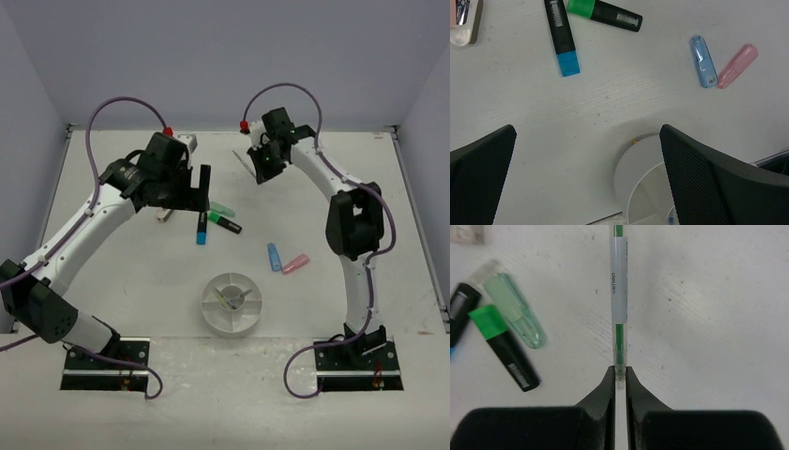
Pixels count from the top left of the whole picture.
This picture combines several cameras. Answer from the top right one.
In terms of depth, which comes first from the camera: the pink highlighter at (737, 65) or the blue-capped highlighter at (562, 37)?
The blue-capped highlighter is closer to the camera.

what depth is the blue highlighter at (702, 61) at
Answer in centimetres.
37.4cm.

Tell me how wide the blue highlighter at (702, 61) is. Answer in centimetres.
It measures about 2.6cm.

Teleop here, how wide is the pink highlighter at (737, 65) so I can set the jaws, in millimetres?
I'd estimate 26mm.

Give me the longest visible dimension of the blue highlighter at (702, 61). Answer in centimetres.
About 8.7cm.

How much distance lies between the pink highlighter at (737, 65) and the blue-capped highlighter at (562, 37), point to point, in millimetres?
About 284mm.

